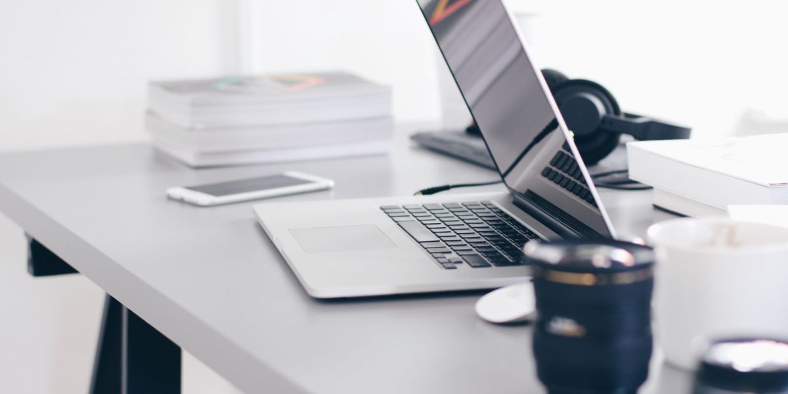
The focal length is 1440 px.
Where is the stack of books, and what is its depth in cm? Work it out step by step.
Position in the image: (268, 117)
Opposite edges: (145, 119), (391, 115)
Span in pixels = √((391 - 145)² + (119 - 115)²) = 246 px
Actual span ≈ 27.4 cm
Distance from the camera = focal length × actual span / span in pixels = 1440 × 27.4 / 246 = 160.4 cm
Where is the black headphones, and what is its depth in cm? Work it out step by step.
Position in the image: (602, 117)
Opposite edges: (542, 73), (685, 138)
Span in pixels = √((685 - 542)² + (138 - 73)²) = 157 px
Actual span ≈ 15.8 cm
Distance from the camera = focal length × actual span / span in pixels = 1440 × 15.8 / 157 = 144.9 cm
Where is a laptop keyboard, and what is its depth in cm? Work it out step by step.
Position in the image: (464, 232)
Opposite edges: (381, 207), (538, 237)
Span in pixels = √((538 - 381)² + (237 - 207)²) = 160 px
Actual span ≈ 13.2 cm
Distance from the camera = focal length × actual span / span in pixels = 1440 × 13.2 / 160 = 118.8 cm
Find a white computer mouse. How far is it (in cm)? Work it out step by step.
Position in the image: (508, 304)
Opposite edges: (476, 311), (535, 298)
Span in pixels = √((535 - 476)² + (311 - 298)²) = 60 px
Actual span ≈ 4.2 cm
Distance from the camera = focal length × actual span / span in pixels = 1440 × 4.2 / 60 = 100.8 cm
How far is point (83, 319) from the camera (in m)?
1.971
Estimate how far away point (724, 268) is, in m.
0.889
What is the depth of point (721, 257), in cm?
88.6
